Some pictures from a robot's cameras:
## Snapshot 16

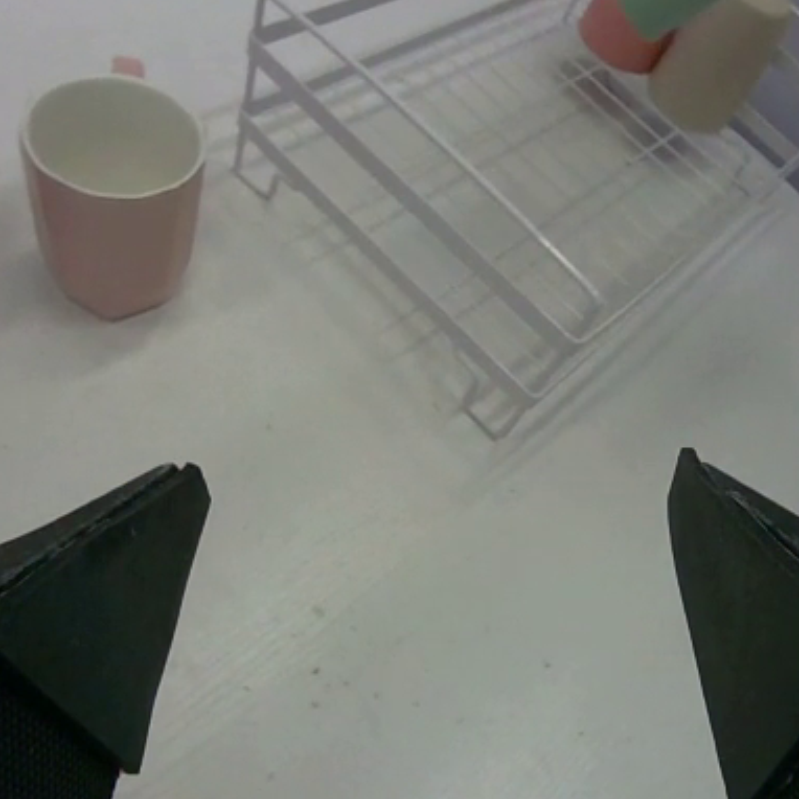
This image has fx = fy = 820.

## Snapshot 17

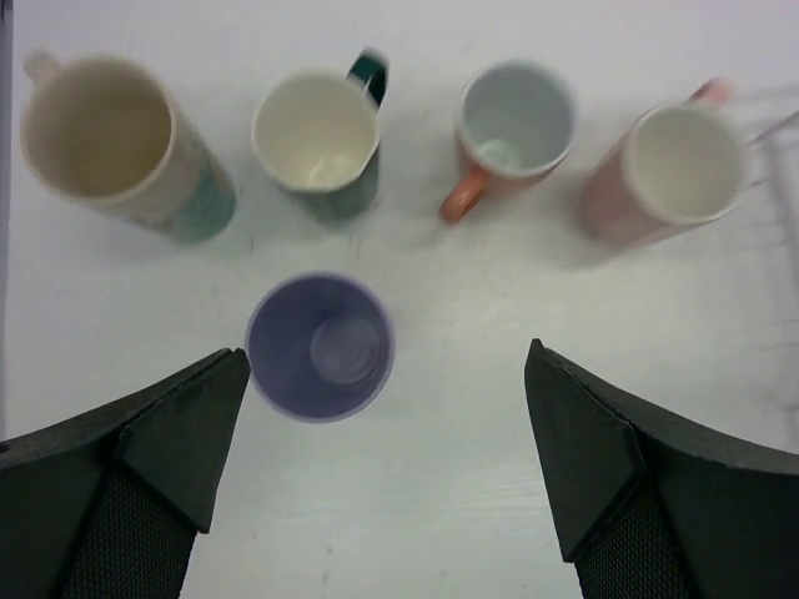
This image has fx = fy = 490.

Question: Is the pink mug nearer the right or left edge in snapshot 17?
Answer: right

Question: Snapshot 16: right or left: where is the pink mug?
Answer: left

